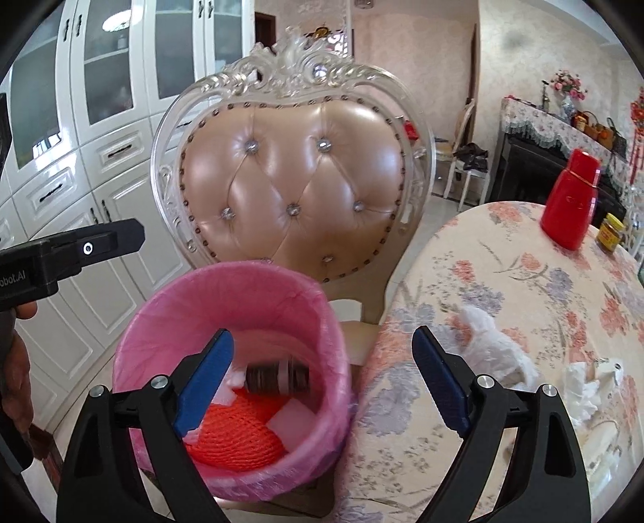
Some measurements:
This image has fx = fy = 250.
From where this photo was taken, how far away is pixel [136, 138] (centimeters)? 78.2 centimeters
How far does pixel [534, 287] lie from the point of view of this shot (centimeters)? 29.1 centimeters
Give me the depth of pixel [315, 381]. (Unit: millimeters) 324 millimeters
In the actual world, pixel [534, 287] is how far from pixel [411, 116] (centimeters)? 36.7 centimeters
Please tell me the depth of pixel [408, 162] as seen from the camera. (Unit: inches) 16.4 inches
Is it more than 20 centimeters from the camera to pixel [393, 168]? Yep
